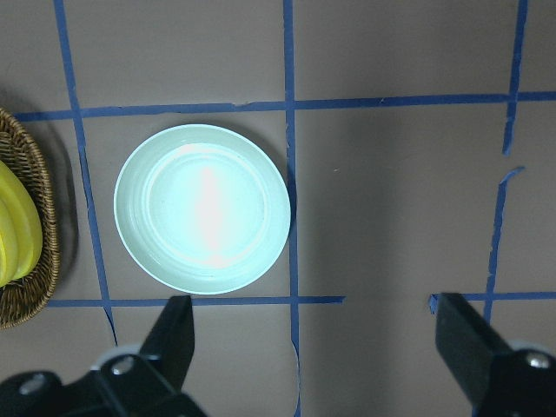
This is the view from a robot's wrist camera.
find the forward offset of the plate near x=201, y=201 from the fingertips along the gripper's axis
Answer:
31.3 centimeters
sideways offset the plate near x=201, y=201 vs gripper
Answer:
11.5 centimeters left
